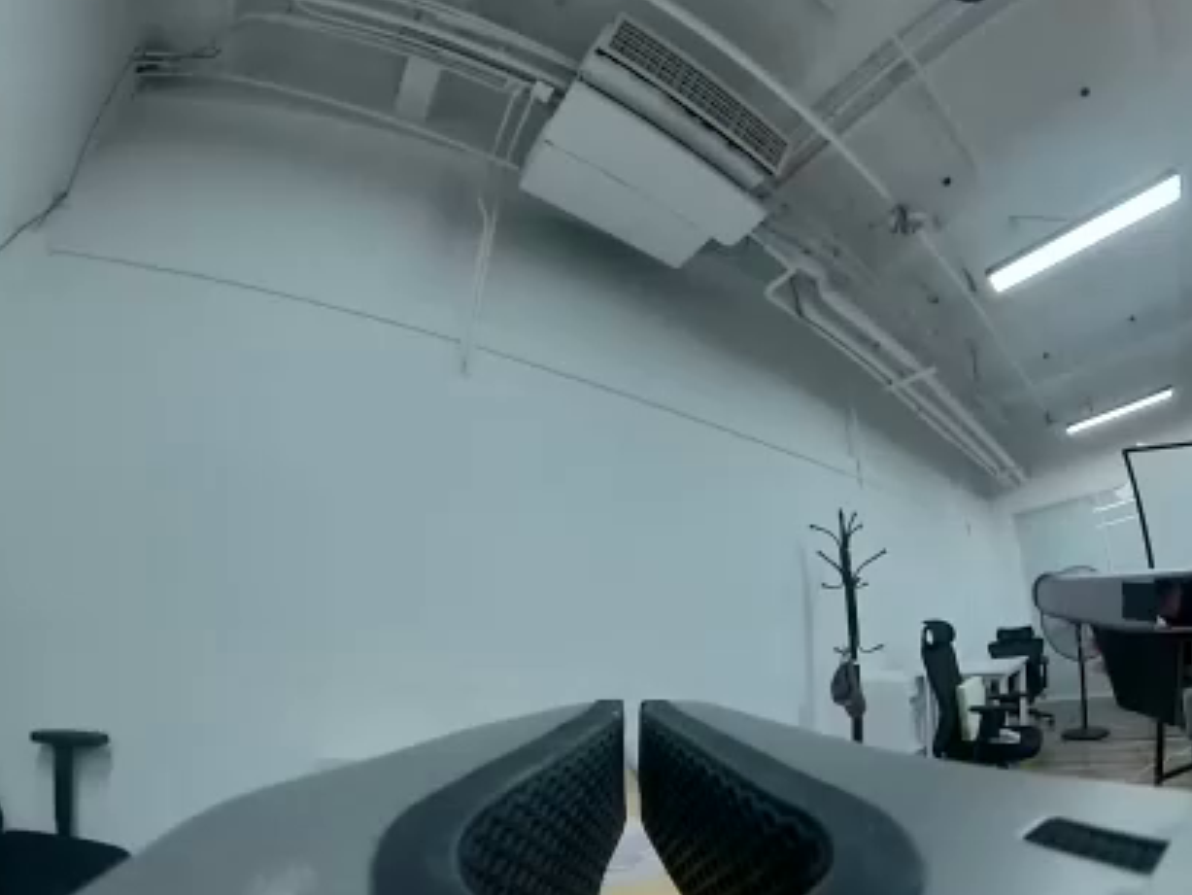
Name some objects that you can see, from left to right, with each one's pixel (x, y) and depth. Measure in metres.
white air conditioner: [648, 147], 1.412 m
black coat rack: [846, 686], 1.773 m
black office chair: [951, 741], 1.917 m
desk: [1001, 677], 2.313 m

